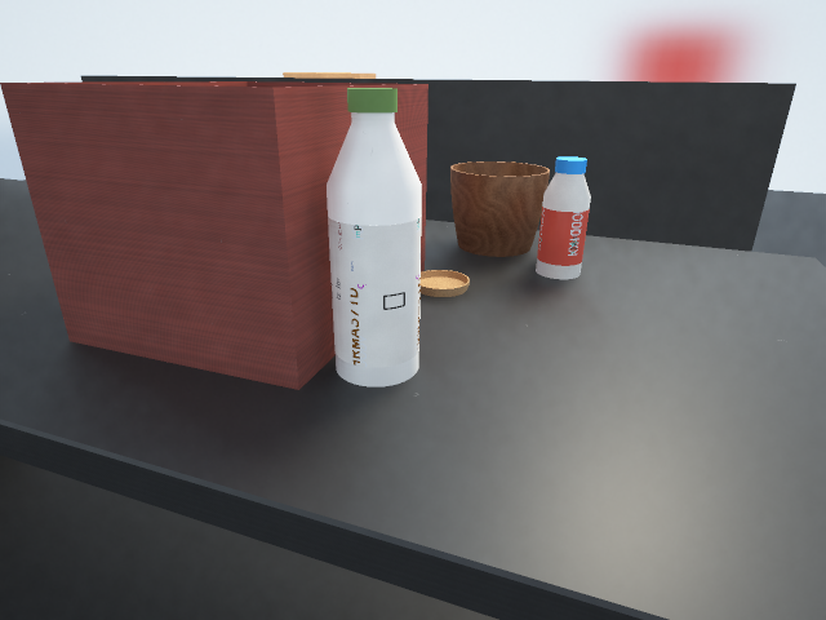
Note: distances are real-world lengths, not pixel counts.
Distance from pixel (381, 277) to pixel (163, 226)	15 centimeters
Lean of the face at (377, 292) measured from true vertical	0 deg
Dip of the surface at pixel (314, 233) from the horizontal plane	90 deg
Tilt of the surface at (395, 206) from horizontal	90 deg
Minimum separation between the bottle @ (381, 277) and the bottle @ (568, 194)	23 centimeters
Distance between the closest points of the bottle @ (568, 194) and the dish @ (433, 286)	9 centimeters
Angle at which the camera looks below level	23 deg
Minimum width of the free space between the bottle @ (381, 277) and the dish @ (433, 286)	11 centimeters
